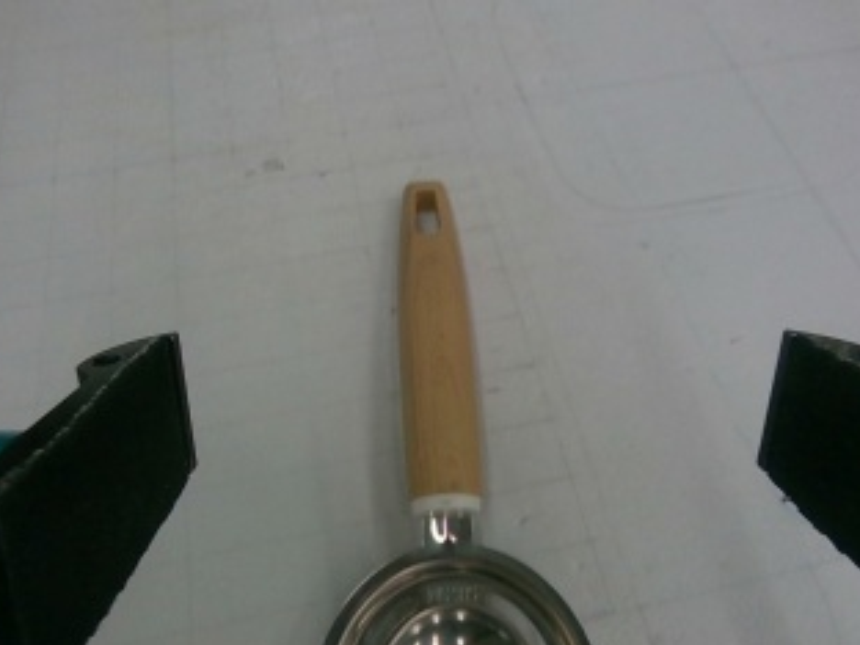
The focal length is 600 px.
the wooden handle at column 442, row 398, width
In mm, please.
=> ~23 millimeters
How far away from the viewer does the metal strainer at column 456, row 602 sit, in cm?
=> ~16 centimeters
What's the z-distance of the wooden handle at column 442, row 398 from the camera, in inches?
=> ~7 inches
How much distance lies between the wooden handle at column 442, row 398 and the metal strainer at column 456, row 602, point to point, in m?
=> ~0.06 meters
